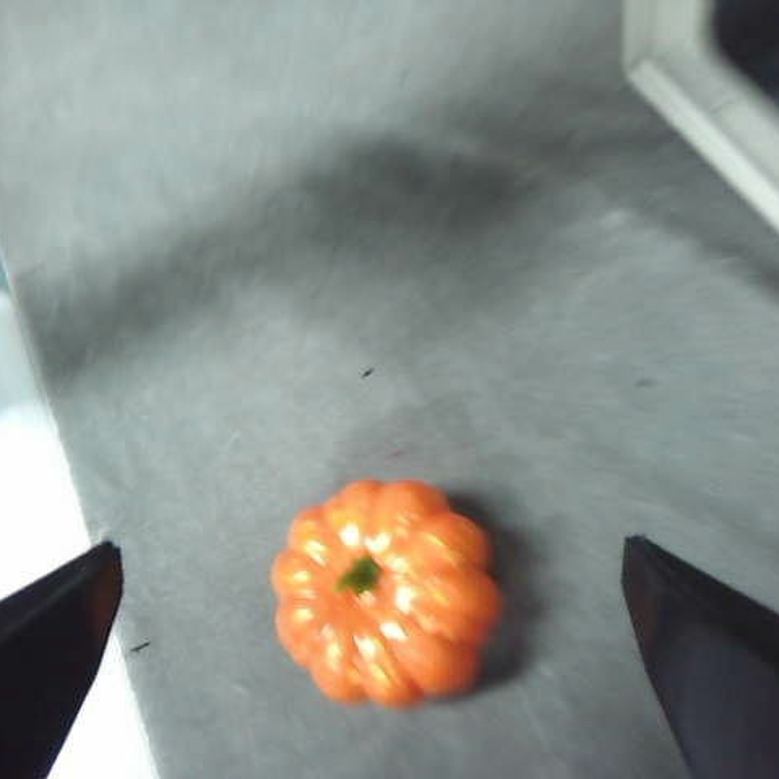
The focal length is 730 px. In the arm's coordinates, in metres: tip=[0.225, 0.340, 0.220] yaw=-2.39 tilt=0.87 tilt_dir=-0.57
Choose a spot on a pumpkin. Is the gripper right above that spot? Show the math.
Pumpkin: pixel (387, 588)
Going straight down, the gripper lands at: (506, 670)
Offset right in the image ≈ -0.035 m
Offset up in the image ≈ 0.023 m
Image right, in the arm's axes = (cos(yaw), sin(yaw)) = (cos(-2.39), sin(-2.39)) = (-0.731, -0.683)
Image up, in the arm's axes = (-sin(yaw), cos(yaw)) = (0.683, -0.731)
Move = offset right · image right + offset up · image up = -0.035 · (-0.731, -0.683) + 0.023 · (0.683, -0.731) = (0.041, 0.007) m
Target = tip + move = (0.225, 0.340) + (0.041, 0.007) = (0.266, 0.347) m
Length of the move = √(0.041² + 0.007²) = 0.042 m
Lined up (within 0.02 m)? 0.042 ≥ 0.02, so no
